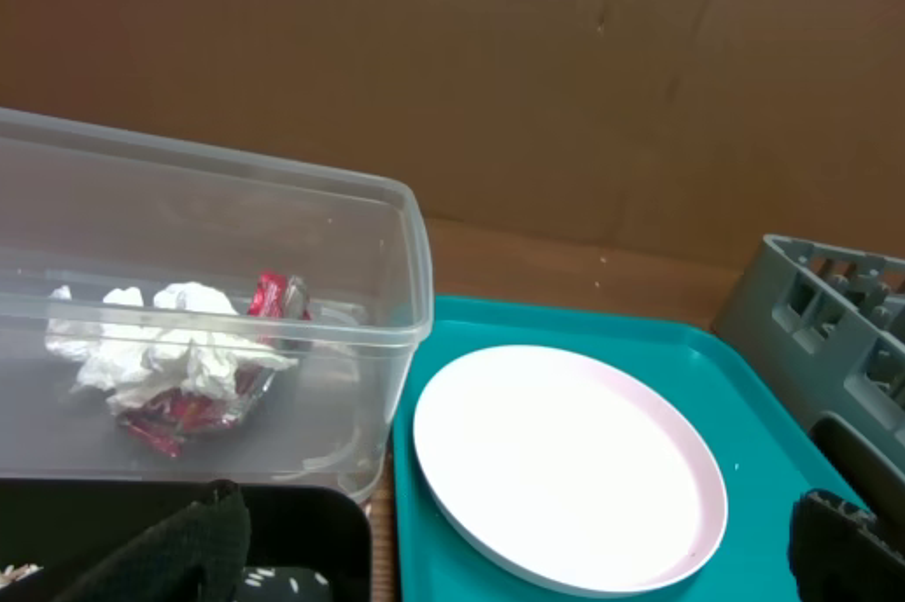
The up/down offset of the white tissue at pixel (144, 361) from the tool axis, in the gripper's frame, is 42 mm down.
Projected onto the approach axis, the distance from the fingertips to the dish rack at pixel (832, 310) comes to 332 mm.
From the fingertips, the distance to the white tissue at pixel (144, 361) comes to 191 mm.
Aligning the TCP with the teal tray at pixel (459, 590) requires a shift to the left.
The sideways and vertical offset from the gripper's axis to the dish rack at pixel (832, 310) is 246 mm right and 124 mm down.
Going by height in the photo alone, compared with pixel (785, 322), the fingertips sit lower.
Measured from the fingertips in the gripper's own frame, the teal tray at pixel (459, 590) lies 27 mm left, 156 mm down and 105 mm forward.
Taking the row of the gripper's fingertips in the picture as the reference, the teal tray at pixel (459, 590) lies below it.
